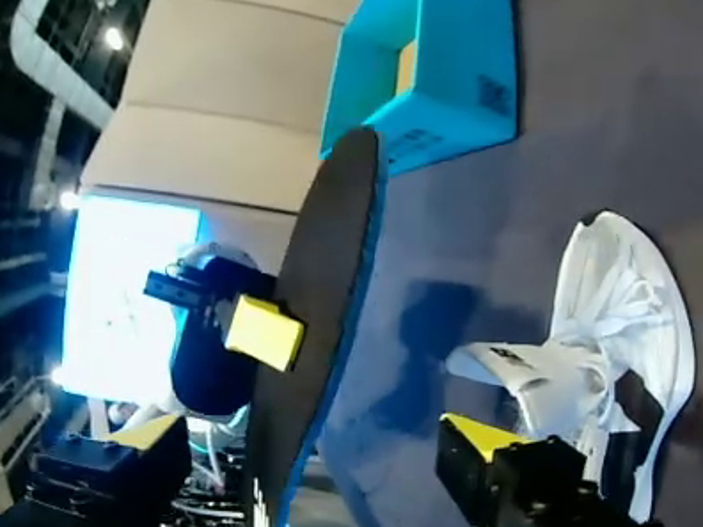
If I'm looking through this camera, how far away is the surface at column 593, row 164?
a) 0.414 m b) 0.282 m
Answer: b
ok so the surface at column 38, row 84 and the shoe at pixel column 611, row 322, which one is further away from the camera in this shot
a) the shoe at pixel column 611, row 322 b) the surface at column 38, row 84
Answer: b
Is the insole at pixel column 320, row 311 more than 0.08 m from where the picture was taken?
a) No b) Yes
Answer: b
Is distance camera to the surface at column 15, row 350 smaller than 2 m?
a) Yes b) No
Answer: b
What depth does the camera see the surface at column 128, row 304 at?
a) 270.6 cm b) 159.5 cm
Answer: b
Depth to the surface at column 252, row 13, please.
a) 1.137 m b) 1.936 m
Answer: b
